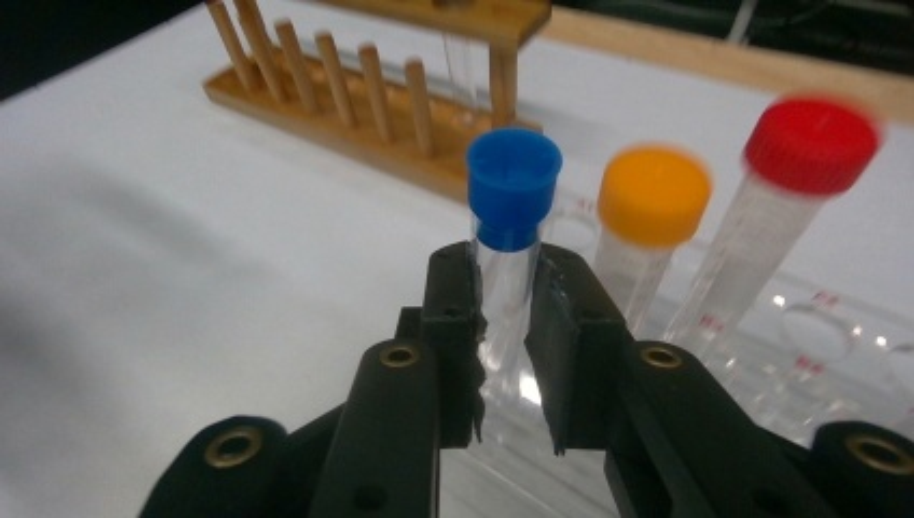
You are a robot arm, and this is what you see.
Query: Starting at the blue cap located at (514, 188) in the picture, which horizontal direction leads toward the red-capped tube located at (809, 147), left or right?
a: right
b: left
Result: a: right
Query: Suppose this picture is shown in a mirrored, selfie-style preview. Does the orange-capped tube located at (652, 199) appear on the right or left side of the red-capped tube located at (809, 147)?
a: right
b: left
Result: a: right
Query: Rotate the picture 90 degrees clockwise. Does the orange-capped tube located at (652, 199) end up above or below the blue cap located at (514, 188)?
a: below
b: above
Result: a: below
